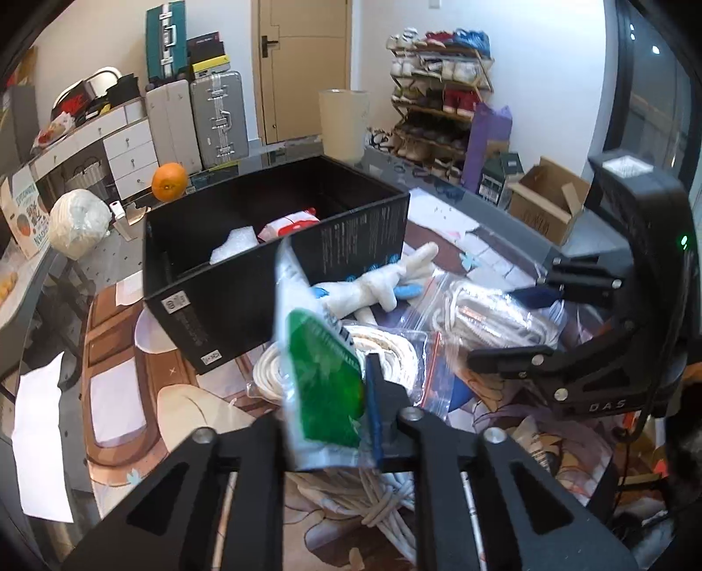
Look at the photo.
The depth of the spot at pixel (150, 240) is 15.6cm.
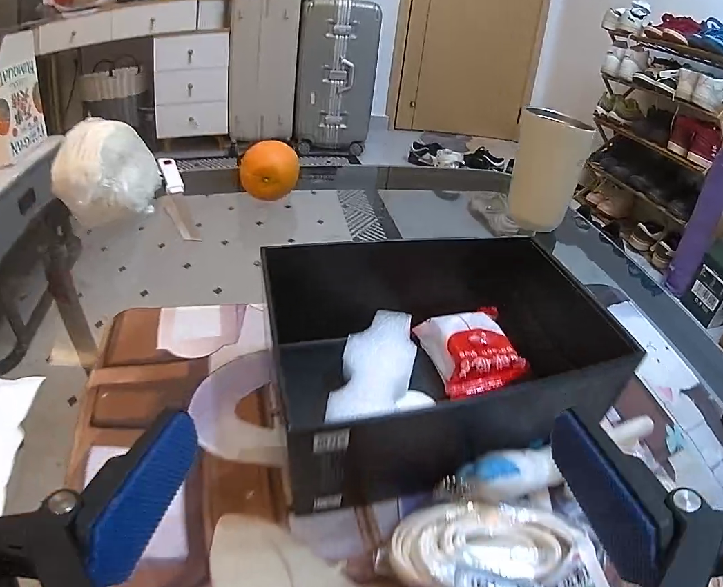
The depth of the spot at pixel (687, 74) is 102.9cm.
